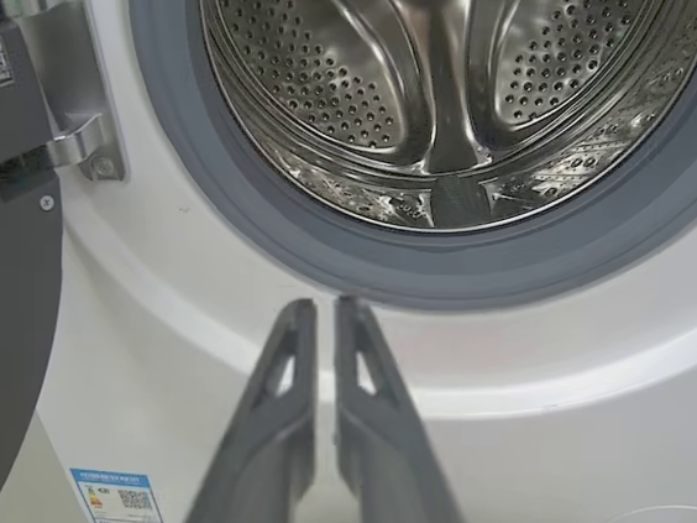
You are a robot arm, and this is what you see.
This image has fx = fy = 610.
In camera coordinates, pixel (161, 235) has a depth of 39.0 cm.
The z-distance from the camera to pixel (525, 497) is 47.7 cm.
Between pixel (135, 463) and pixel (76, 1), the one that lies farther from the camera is pixel (135, 463).
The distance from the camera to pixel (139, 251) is 39.8 cm.
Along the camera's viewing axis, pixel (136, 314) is 40.0 cm out.
